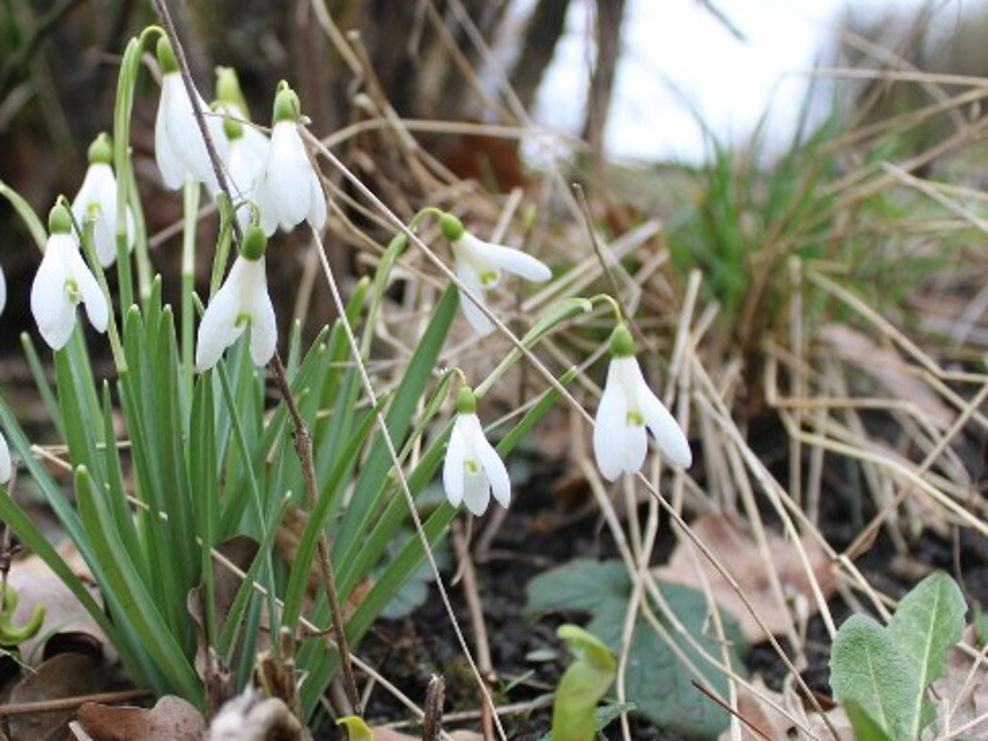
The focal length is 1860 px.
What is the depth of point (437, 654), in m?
0.451
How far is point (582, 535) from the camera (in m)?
0.529
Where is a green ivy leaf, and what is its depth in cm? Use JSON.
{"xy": [646, 646], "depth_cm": 42.9}
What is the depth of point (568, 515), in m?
0.538
